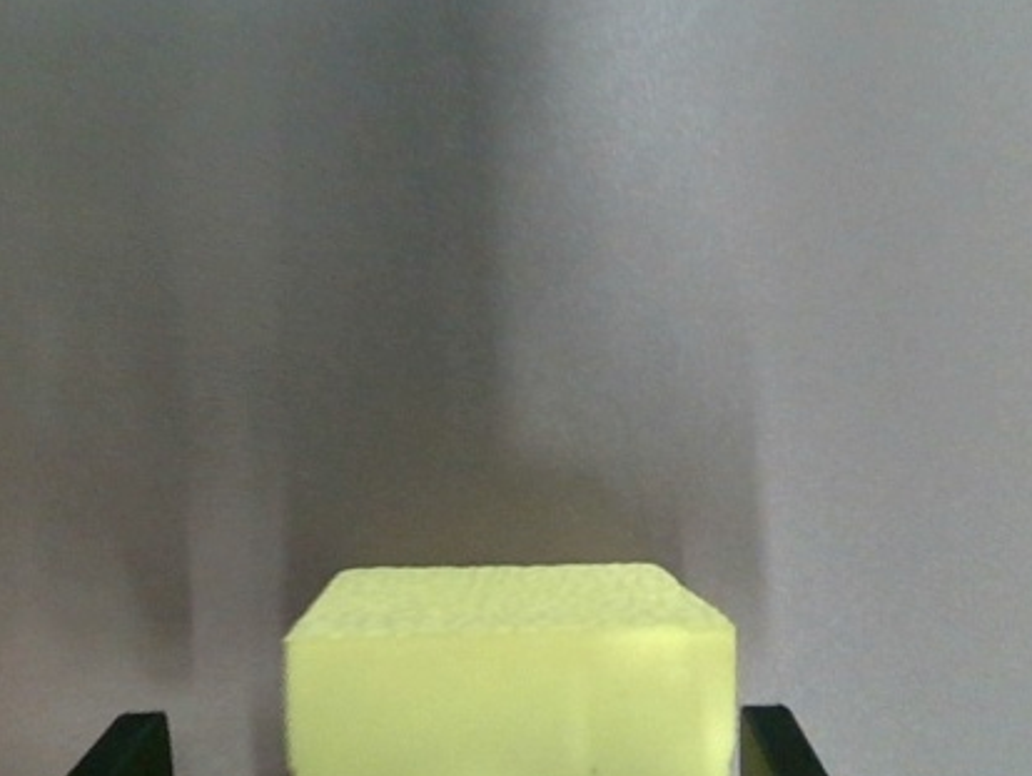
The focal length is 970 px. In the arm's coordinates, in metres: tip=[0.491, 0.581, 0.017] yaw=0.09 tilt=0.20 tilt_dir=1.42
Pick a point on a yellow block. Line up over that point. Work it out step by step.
Yellow block: pixel (512, 732)
Where the gripper would land: (458, 724)
Gap right in the image ≈ 0.008 m
Gap up in the image ≈ 0.009 m
Image right, in the arm's axes = (cos(yaw), sin(yaw)) = (cos(0.09), sin(0.09)) = (0.996, 0.090)
Image up, in the arm's axes = (-sin(yaw), cos(yaw)) = (-0.090, 0.996)
Move = gap right × image right + gap up × image up = 0.008 × (0.996, 0.090) + 0.009 × (-0.090, 0.996) = (0.007, 0.010) m
Target = tip + move = (0.491, 0.581) + (0.007, 0.010) = (0.498, 0.591) m
Length of the move = √(0.007² + 0.010²) = 0.012 m
Lined up before moving (within 0.02 m)? 0.012 < 0.02, so yes
